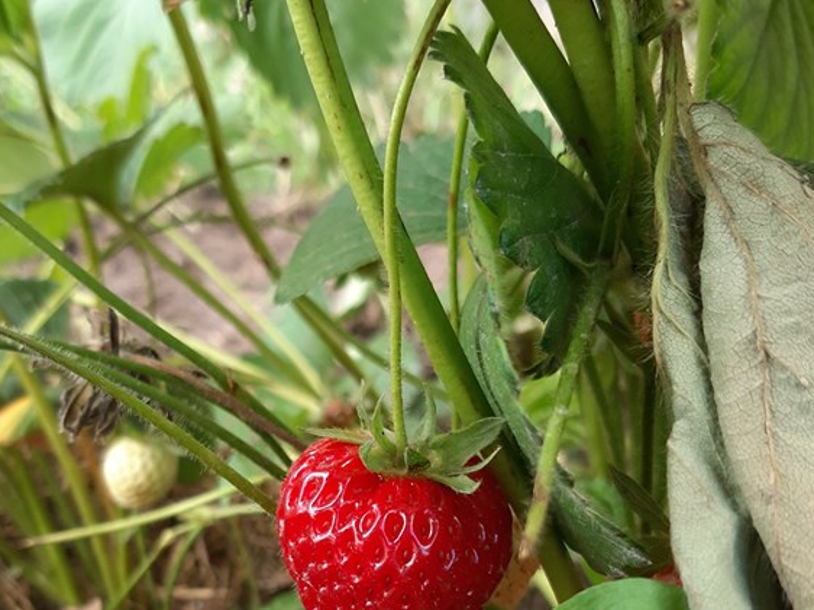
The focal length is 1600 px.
the curved stem seen at <371, 196> vs the green leaf seen at <719, 581>, which is further away
the curved stem
